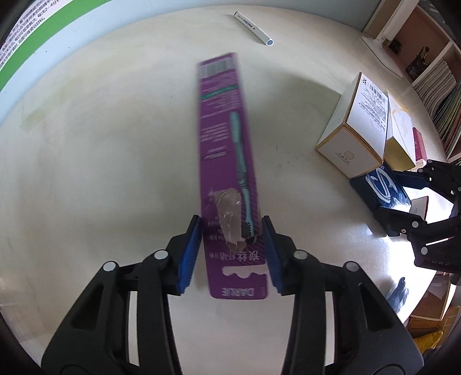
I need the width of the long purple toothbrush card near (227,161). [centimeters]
3.8 cm
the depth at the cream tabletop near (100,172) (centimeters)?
That's 11.8 cm.
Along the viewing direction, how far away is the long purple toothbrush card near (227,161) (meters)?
0.116 m, roughly.
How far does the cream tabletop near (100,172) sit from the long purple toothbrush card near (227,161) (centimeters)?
The distance is about 10.6 cm.
